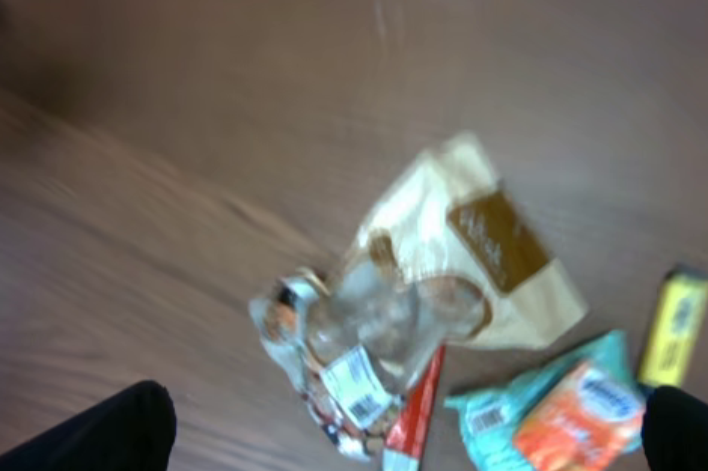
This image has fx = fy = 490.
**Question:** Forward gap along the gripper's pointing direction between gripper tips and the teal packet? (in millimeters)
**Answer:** Still 189 millimetres.

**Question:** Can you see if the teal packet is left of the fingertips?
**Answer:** nope

